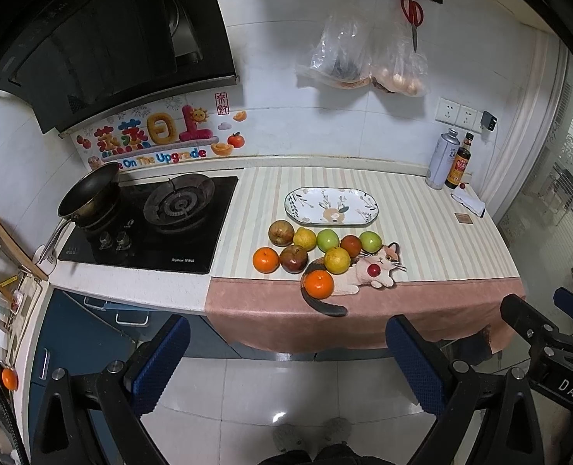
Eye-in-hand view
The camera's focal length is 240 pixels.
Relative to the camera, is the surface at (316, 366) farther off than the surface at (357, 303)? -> yep
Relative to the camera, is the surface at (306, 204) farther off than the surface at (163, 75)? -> yep
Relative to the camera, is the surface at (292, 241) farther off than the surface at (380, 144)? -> nope
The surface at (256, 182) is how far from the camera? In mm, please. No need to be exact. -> Its depth is about 799 mm.
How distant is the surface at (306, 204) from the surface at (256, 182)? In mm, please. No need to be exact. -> Roughly 206 mm in a straight line.
